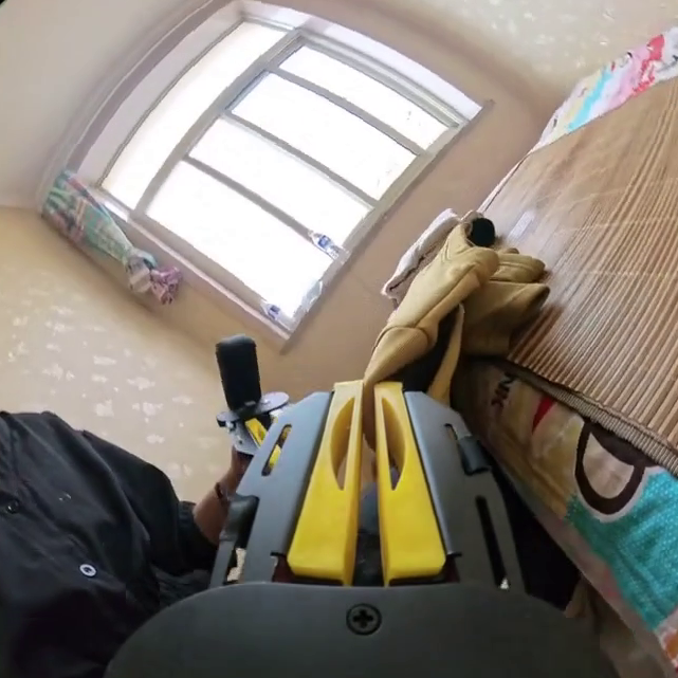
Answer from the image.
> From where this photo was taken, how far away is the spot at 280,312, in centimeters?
193.9 centimeters
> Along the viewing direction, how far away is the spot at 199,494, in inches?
37.8 inches
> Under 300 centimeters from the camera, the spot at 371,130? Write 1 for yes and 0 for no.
1
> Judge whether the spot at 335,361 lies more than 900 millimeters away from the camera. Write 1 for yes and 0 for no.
1
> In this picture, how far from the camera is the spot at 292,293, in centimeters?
198.9 centimeters
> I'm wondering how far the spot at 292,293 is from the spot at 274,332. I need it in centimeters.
29.0 centimeters
